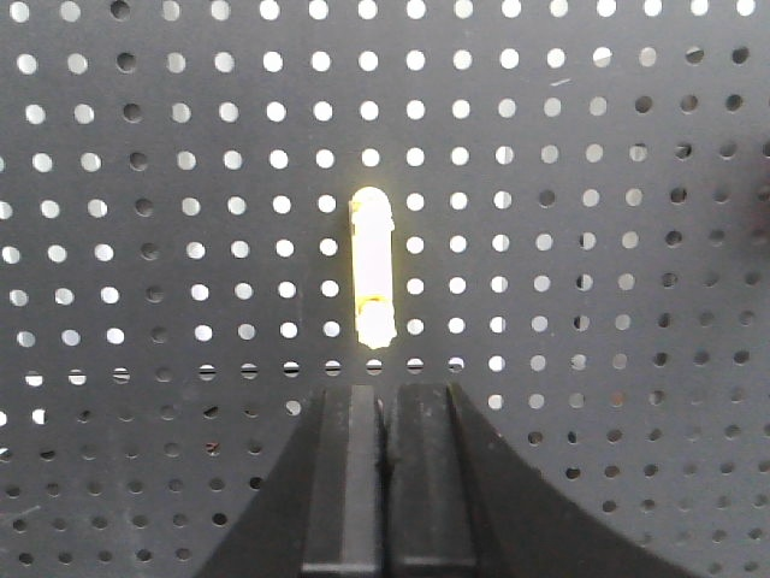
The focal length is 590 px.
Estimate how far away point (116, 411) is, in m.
0.227
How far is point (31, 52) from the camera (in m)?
0.196
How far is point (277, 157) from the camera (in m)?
0.208
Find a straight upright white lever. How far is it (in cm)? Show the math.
Position in the image: (374, 266)
Edge pixels: (370, 187), (377, 348)
Size in the image = sqrt((377 - 370)^2 + (348 - 187)^2) = 161 px
True size: about 5.7 cm
Depth = focal length * true size / size in the image = 590 * 5.7 / 161 = 20.9 cm
